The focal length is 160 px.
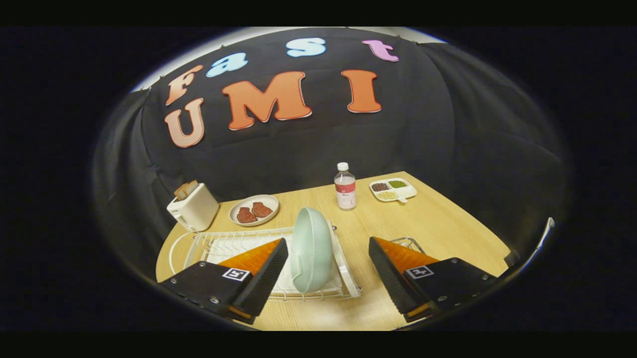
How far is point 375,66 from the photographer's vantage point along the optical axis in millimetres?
473

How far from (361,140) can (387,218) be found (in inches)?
15.15

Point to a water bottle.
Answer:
[344,188]

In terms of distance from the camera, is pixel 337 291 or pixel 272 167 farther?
pixel 272 167

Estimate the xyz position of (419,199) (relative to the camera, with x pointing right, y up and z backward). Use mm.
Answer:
(347, -56, -511)

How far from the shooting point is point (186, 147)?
579mm

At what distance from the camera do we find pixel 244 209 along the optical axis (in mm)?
578

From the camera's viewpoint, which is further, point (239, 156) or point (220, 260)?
point (239, 156)

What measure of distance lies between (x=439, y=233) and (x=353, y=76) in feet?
2.271

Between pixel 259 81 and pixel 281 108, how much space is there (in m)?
0.169

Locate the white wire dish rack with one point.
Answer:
(239,244)

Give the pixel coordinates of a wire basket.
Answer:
(407,242)

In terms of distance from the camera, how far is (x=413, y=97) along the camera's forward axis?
1.791ft

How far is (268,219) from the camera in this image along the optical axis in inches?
20.03

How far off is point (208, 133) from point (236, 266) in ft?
2.413

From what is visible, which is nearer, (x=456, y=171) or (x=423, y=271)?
(x=423, y=271)

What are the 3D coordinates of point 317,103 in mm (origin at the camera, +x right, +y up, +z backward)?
(-22, 364, -555)

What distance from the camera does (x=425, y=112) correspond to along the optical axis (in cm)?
58.0

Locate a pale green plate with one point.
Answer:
(311, 248)

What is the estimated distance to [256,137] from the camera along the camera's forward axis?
0.611m

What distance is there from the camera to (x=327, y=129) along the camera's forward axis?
0.617 m

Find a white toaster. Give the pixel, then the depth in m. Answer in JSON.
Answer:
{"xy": [193, 207], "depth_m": 0.452}
